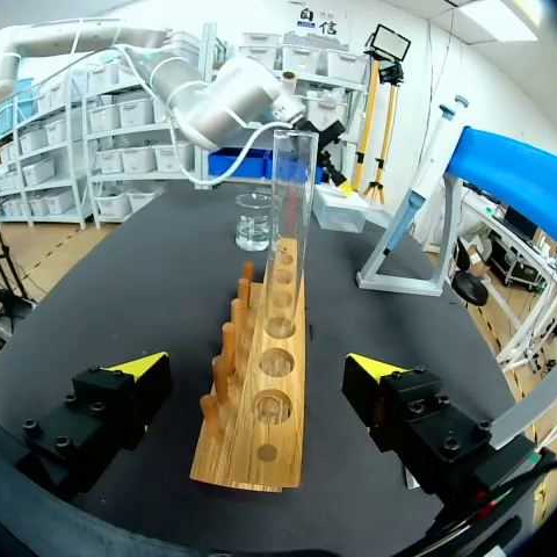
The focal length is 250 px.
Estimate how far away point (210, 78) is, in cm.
132.1
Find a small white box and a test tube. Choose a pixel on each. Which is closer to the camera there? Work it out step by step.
Small white box: pixel (139, 159), depth ~ 169.4 cm
Test tube: pixel (294, 161), depth ~ 9.9 cm
Compare the depths: 9.9 < 169.4
Answer: test tube
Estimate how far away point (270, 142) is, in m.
2.057
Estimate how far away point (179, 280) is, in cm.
33.7
